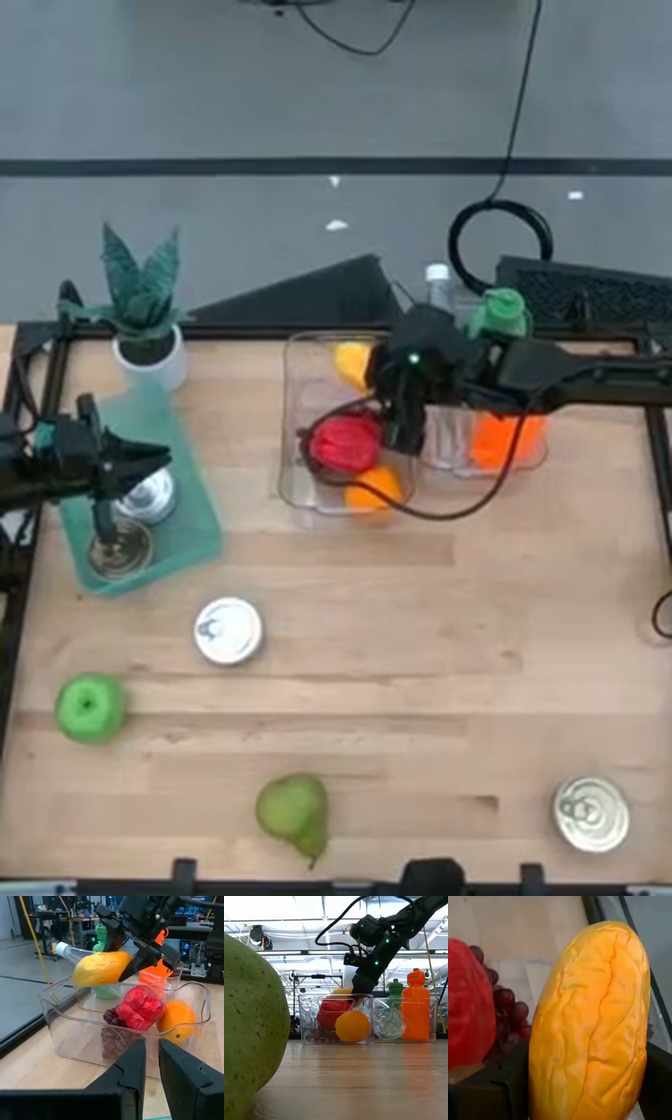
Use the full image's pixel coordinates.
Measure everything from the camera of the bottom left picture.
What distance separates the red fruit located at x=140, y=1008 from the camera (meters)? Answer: 0.304 m
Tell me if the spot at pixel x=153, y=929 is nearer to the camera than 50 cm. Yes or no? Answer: Yes
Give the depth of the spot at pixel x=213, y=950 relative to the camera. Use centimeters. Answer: 64.3 cm
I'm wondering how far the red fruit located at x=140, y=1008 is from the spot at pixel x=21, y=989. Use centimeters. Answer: 305.8 cm
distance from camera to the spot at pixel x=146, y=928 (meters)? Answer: 0.326 m
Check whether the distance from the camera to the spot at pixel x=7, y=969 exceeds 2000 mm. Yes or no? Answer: Yes
